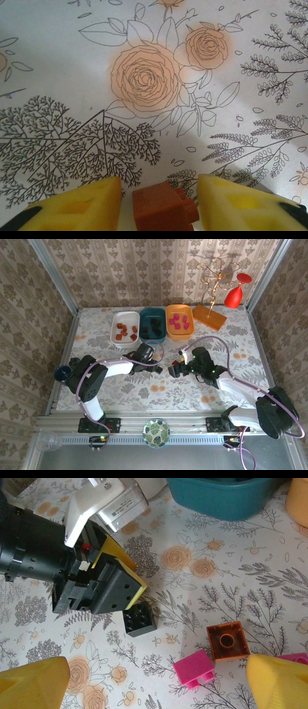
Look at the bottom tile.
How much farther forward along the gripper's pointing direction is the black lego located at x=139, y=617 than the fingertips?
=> 10.7 cm.
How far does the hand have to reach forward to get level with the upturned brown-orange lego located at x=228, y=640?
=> 6.9 cm.
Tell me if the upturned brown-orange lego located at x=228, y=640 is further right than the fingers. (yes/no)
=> Yes.
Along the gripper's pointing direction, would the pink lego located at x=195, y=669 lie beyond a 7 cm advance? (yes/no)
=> No.
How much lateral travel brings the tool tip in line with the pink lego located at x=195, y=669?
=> 3.3 cm right.
